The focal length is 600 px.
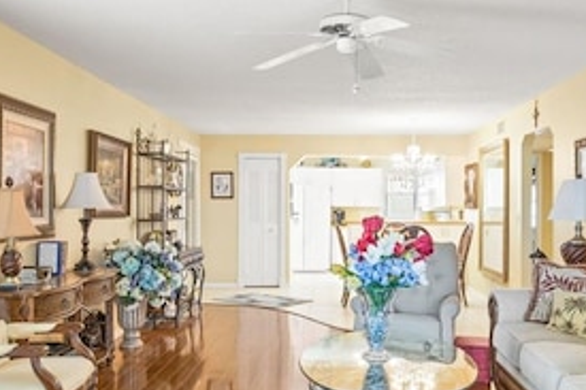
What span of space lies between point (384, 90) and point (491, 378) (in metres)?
3.06

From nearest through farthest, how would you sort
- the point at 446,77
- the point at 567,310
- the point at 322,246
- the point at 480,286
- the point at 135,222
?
1. the point at 567,310
2. the point at 446,77
3. the point at 135,222
4. the point at 480,286
5. the point at 322,246

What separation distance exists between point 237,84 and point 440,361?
3.64 metres

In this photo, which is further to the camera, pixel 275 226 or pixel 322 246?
pixel 322 246

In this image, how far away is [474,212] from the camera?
887 cm

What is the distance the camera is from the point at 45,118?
4.67 metres

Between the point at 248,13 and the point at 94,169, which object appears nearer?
the point at 248,13

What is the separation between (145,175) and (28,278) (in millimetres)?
3117

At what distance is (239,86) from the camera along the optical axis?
5.93 metres

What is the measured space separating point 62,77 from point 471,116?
15.8ft

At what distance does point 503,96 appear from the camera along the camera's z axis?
6.27m

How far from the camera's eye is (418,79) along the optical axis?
5.51 m

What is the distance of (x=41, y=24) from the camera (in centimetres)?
414

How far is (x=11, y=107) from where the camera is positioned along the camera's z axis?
4.18 m

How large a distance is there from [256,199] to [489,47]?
18.6ft

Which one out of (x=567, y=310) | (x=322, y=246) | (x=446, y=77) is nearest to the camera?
(x=567, y=310)

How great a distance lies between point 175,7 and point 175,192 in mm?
4559

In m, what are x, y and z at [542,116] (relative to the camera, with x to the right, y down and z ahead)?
(2.64, -0.83, 6.14)

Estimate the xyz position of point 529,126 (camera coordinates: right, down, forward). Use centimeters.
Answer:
(271, -77, 665)

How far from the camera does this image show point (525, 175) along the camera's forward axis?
7014 millimetres

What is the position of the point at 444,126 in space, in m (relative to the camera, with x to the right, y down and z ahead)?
(2.21, -0.98, 8.51)

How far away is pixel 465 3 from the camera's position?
11.4 feet

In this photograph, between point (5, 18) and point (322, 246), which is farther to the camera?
point (322, 246)
